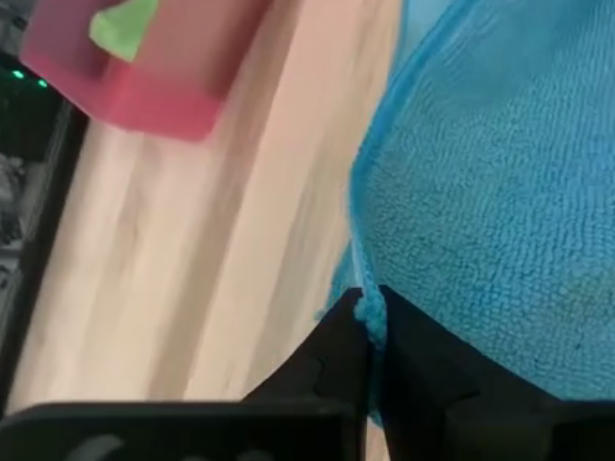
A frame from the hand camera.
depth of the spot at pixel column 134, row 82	26cm
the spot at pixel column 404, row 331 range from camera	8cm
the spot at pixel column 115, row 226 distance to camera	37cm
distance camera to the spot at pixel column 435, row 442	6cm
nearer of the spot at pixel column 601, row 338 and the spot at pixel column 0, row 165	The spot at pixel column 601, row 338
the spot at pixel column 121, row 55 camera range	35cm
